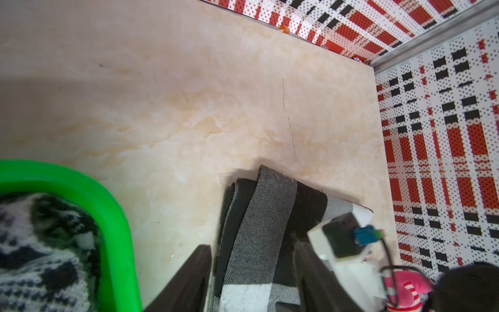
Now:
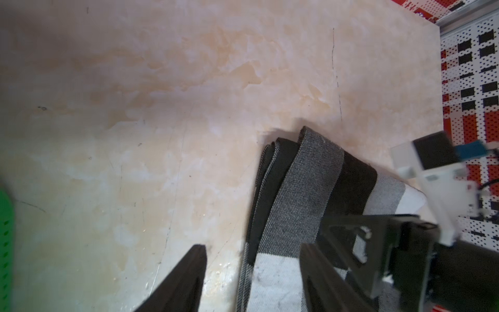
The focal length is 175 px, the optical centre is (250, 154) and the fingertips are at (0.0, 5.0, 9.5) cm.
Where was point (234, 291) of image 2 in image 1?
out of view
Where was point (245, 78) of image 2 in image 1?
[207, 129]
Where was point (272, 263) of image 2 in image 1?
[237, 292]
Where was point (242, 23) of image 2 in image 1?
[203, 83]
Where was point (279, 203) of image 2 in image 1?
[241, 237]
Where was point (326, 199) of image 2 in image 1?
[283, 227]
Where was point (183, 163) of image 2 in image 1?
[151, 211]
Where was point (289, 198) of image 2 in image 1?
[250, 230]
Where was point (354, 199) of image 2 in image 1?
[309, 222]
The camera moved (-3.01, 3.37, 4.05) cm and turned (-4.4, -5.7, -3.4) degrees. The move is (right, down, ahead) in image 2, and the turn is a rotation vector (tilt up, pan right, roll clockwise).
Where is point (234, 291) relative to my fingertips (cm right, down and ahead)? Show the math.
Match in image 1: out of view, so can't triangulate
Depth by eye ≈ 21.3 cm
Right of the camera ≈ -2.0 cm
Down from the camera ≈ 15.7 cm
Offset = (right, down, depth) - fingertips = (-2.0, 15.7, 21.3) - (0.0, 5.0, 9.5) = (-2.0, 10.7, 11.8) cm
Between the fingers? no
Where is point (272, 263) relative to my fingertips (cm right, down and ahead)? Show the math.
Match in image 1: (237, 292)
Lens distortion: small
With the camera's turn undone = (237, 292) rotated by (4.4, 5.7, 3.4) degrees = (247, 270)
Shift in x = 247 - 272 = -25 px
Pixels from centre = 247 - 250 = -3 px
Depth = (focal length × move right - pixels from centre × move ahead) / shift = (175 × (-3.01) - (-3) × 4.05) / (-25) = (-526.75 - (-12.15)) / (-25) = -514.6 / (-25) = 20.6 cm
Right of the camera ≈ 2.6 cm
Down from the camera ≈ 12.0 cm
Offset = (right, down, depth) - fingertips = (2.6, 12.0, 20.6) - (0.0, 5.0, 9.5) = (2.6, 7.0, 11.1) cm
Between the fingers? no
